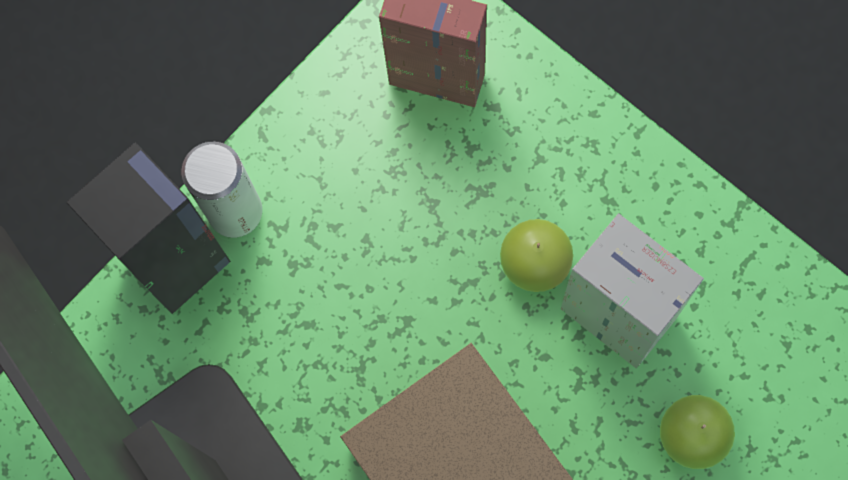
Identify whichever of point column 778, row 74 and the can near column 222, row 189 lies farther from the camera.
A. point column 778, row 74
B. the can near column 222, row 189
Answer: A
Which object lies further away from the lens, the box near column 150, row 227 or point column 51, row 293?
A. point column 51, row 293
B. the box near column 150, row 227
Answer: A
Does point column 443, row 24 appear closer to the camera than point column 160, row 152 in this picture?
A. Yes
B. No
Answer: A
Work out how far the box near column 150, row 227 is from the can near column 222, row 189.
A. 0.10 metres
B. 0.51 metres
C. 0.18 metres
D. 0.30 metres
Answer: A
